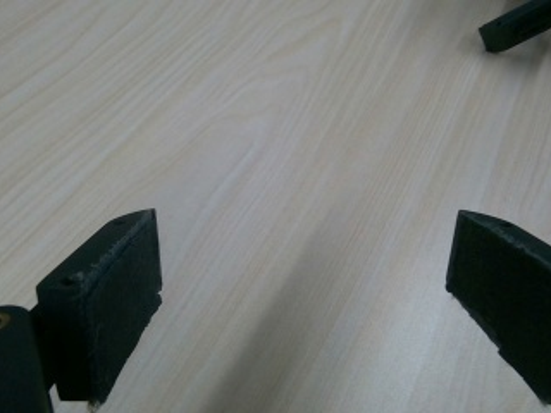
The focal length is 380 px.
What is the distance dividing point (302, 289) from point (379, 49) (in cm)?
17.6

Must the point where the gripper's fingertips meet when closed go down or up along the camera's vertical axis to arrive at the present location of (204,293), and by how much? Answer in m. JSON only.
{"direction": "down", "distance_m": 0.032}

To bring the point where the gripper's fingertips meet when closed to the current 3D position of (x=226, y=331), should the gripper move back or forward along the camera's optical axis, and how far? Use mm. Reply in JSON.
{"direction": "forward", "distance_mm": 49}

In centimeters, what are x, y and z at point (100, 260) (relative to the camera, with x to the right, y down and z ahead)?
(-3.3, 1.0, 7.0)

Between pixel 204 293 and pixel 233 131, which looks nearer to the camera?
pixel 204 293

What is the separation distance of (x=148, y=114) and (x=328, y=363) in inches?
6.38

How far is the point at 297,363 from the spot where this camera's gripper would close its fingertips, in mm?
74

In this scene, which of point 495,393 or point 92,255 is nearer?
point 92,255

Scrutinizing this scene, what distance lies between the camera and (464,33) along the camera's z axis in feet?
0.882

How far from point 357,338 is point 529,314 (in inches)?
3.97

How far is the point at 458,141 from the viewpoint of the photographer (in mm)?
221

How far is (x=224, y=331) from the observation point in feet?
0.532

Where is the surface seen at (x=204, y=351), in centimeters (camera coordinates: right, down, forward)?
(-3.0, 6.2, 15.8)

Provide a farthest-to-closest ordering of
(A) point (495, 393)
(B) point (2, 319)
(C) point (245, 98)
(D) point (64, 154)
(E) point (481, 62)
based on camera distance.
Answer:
(E) point (481, 62)
(C) point (245, 98)
(D) point (64, 154)
(A) point (495, 393)
(B) point (2, 319)

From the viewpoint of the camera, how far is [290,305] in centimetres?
16.9

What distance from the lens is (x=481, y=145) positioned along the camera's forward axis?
0.727ft

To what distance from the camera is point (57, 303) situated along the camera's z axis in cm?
6.2

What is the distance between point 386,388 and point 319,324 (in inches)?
1.48

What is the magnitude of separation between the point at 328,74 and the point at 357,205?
9.4cm

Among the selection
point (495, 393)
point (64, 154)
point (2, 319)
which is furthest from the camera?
point (64, 154)

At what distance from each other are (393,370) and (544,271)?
108 millimetres

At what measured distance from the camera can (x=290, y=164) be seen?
205 mm

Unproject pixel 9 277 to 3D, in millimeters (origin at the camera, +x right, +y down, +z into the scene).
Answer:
(-119, 32, 165)

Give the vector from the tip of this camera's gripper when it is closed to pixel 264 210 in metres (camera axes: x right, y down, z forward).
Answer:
(-0.014, -0.005, 0.076)

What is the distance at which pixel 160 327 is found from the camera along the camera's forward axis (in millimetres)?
161

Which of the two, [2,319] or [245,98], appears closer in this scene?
[2,319]

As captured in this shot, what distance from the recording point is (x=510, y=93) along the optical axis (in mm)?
243
